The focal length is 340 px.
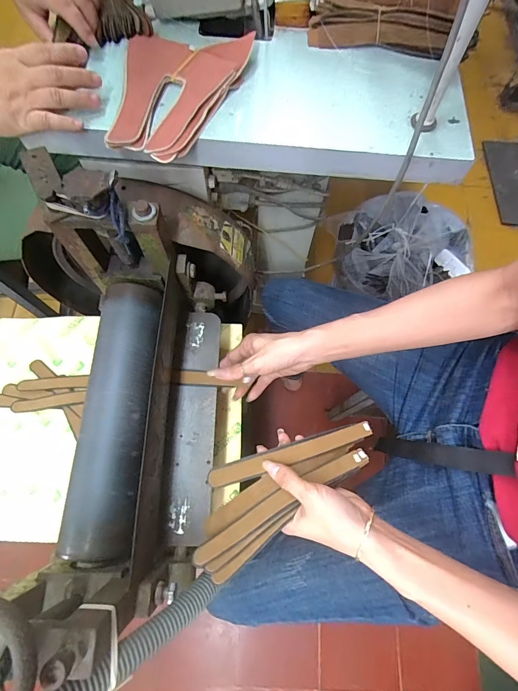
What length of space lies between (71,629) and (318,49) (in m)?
0.658

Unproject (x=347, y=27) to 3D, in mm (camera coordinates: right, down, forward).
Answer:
(112, -402, 429)

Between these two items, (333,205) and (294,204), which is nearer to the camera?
(294,204)

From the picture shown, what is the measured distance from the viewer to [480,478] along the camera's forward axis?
1.181 feet

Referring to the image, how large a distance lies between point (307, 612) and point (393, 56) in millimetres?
733

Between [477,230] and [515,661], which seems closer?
[515,661]

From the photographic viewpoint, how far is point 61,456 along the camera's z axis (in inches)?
20.09

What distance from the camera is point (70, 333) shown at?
1.867 feet

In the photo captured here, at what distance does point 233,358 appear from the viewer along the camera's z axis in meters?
0.462

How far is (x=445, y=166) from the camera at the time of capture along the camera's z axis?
39.4 cm

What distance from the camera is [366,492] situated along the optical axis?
1.520 ft

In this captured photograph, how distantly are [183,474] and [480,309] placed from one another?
1.268 feet

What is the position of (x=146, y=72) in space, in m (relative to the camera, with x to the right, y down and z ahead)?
(-0.133, -0.324, 0.403)

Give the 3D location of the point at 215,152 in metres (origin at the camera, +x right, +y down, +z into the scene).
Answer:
(-0.052, -0.228, 0.401)

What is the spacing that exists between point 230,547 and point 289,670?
816 mm

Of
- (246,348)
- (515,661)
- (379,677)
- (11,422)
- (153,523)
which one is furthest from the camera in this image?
(379,677)

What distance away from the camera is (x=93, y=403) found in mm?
375

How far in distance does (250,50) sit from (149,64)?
12.3 cm

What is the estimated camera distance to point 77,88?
0.367 meters

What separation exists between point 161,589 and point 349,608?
0.241m

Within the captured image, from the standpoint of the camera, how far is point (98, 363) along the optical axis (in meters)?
0.391

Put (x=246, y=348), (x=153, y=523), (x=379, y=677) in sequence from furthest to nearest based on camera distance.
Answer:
1. (x=379, y=677)
2. (x=246, y=348)
3. (x=153, y=523)

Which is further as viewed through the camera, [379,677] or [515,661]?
[379,677]
